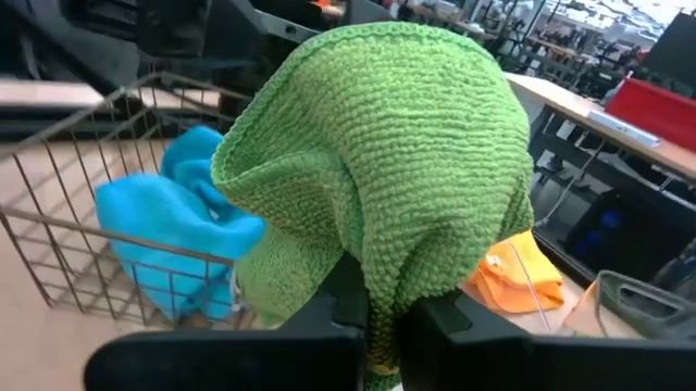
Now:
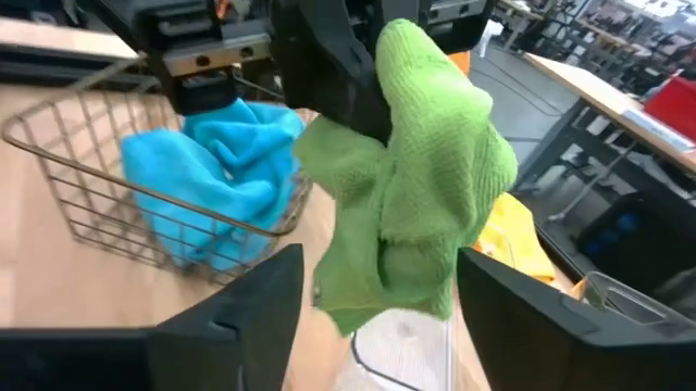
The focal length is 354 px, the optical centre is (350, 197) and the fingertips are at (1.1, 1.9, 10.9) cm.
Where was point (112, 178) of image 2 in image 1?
[88, 228]
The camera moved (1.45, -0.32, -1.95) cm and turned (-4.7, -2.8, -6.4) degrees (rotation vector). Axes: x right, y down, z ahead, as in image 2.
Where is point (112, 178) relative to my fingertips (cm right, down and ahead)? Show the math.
In image 1: (88, 228)
Lens distortion: small
With the camera's turn undone = (88, 228) rotated by (4.7, 2.8, 6.4) degrees = (114, 171)
Disparity in y = 171 - 178 = -7 px, too small to triangulate
Depth ≈ 24.3 cm
Right of the camera ≈ -16.6 cm
Down from the camera ≈ -1.3 cm
From the fingertips = (right, down, depth) - fingertips = (-16.6, -1.3, 24.3) - (1.1, 1.9, 10.9) = (-17.7, -3.2, 13.4) cm
Between the fingers? no
